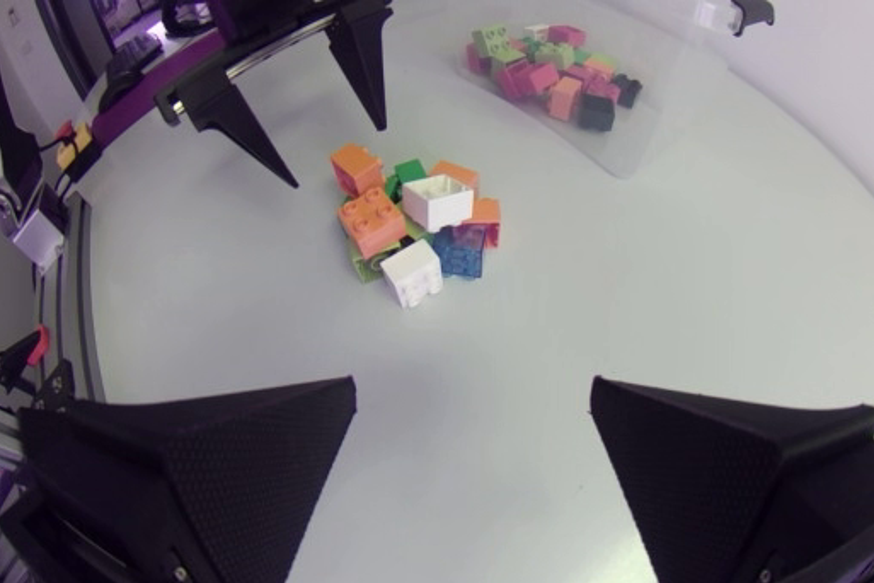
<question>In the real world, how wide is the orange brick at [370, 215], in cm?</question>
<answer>It measures about 3.2 centimetres.</answer>
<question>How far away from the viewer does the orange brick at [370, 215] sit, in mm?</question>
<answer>About 224 millimetres.</answer>
